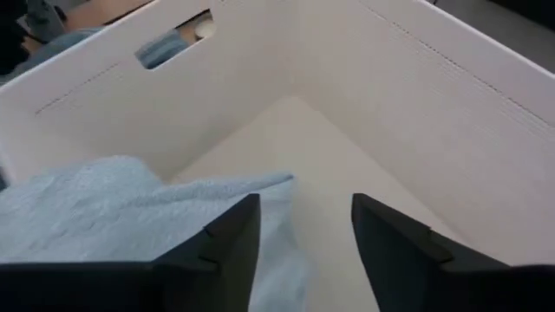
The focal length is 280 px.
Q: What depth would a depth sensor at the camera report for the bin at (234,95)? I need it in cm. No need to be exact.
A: 35 cm
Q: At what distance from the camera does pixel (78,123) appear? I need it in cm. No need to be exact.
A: 24 cm
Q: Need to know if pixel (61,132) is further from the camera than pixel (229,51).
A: No
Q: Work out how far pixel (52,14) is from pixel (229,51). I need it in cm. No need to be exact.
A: 43 cm
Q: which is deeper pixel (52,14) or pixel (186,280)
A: Pixel (52,14)
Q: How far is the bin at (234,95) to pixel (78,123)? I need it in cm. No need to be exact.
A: 17 cm
